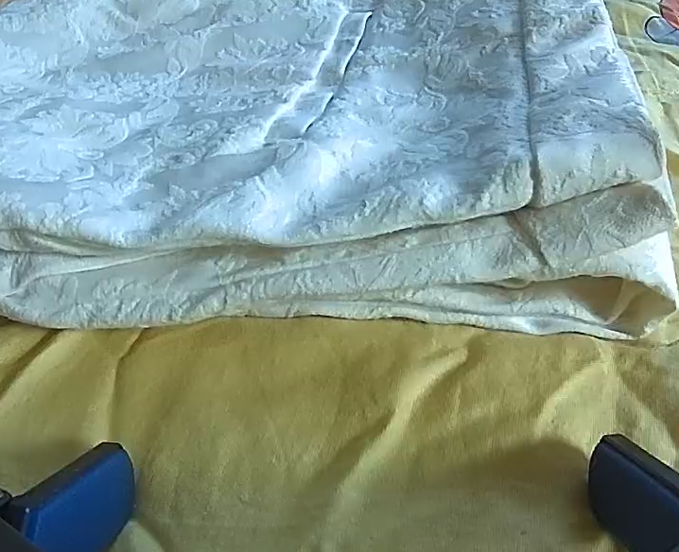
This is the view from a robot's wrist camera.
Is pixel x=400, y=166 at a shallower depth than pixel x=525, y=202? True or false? False.
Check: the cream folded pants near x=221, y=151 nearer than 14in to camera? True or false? True.
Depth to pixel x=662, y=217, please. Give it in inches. 6.1in.
